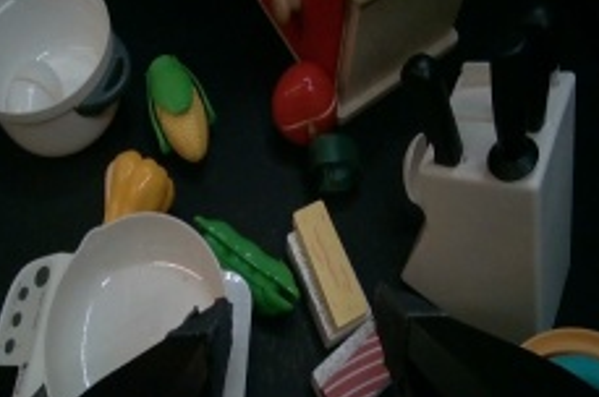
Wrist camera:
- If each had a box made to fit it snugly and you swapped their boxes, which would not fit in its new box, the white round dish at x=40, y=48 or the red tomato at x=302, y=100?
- the white round dish
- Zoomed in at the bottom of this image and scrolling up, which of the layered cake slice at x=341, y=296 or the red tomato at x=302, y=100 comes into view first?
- the layered cake slice
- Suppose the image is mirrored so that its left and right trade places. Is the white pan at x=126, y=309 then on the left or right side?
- right
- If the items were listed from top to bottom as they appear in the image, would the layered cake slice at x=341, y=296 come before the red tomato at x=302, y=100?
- no
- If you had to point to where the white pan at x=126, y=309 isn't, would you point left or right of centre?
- right
